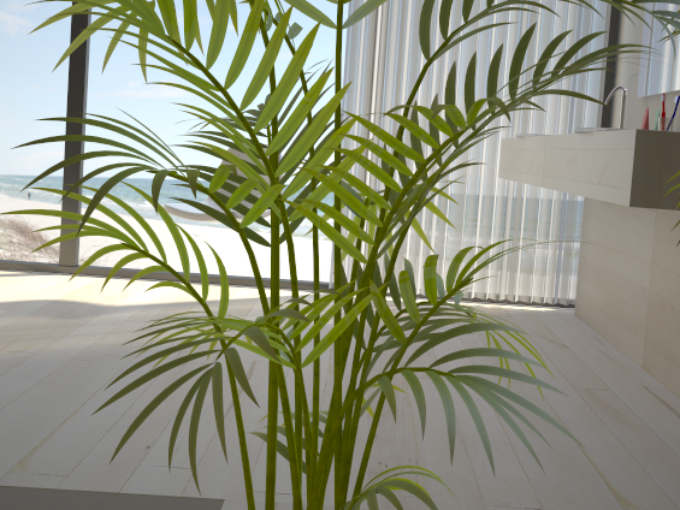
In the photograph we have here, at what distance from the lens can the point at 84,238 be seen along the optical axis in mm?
15019

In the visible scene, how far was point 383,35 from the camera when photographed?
15.8 ft

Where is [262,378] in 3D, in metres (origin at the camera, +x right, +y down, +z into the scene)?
(-0.22, 0.36, 3.12)

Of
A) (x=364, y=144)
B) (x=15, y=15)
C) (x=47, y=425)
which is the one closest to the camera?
(x=364, y=144)

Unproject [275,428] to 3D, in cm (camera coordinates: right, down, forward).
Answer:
(-8, 21, 127)

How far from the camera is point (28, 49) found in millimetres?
14490

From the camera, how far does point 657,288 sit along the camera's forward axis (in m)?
3.50

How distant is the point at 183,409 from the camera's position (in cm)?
104

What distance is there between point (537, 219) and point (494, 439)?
2.38 meters

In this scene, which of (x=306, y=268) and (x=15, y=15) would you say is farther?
(x=306, y=268)

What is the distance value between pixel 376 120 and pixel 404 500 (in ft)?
9.77

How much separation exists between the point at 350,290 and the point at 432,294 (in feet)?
0.65

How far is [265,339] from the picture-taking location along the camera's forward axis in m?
1.02

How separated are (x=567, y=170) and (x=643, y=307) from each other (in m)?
0.78

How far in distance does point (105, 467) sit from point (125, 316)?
1828 mm

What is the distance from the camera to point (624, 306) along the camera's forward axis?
12.9 feet

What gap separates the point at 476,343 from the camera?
392cm

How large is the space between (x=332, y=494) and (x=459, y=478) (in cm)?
31

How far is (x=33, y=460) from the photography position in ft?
7.34

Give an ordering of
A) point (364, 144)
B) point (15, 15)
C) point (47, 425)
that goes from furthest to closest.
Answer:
1. point (15, 15)
2. point (47, 425)
3. point (364, 144)

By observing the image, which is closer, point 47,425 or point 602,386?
point 47,425

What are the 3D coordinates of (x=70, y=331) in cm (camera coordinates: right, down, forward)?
(-90, 26, 365)

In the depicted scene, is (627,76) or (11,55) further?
(11,55)
